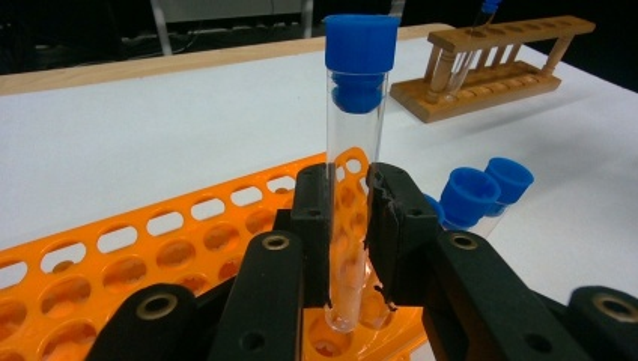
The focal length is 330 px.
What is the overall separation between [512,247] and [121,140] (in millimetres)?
334

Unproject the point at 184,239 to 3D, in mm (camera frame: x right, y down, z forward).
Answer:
(-67, 29, 163)

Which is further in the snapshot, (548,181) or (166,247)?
(548,181)

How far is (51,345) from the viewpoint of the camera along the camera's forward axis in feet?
0.409

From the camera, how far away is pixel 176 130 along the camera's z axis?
1.011 feet

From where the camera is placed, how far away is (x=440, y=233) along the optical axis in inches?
2.92

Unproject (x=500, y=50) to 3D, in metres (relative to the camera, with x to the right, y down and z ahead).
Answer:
(0.232, -0.168, 0.415)

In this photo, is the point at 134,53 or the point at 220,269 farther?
the point at 134,53

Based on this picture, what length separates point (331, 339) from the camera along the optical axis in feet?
0.438

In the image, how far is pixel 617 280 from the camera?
0.226 meters

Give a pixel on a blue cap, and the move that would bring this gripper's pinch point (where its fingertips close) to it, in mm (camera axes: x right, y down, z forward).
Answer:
[360, 97], offset (-1, -24, -48)

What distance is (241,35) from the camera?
6.786 ft

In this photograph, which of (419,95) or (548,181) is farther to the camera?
(419,95)

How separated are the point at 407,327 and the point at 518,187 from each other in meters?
0.074

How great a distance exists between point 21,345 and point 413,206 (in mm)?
152

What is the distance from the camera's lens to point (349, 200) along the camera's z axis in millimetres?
78

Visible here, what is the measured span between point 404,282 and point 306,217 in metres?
0.028

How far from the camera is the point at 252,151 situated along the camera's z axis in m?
0.295
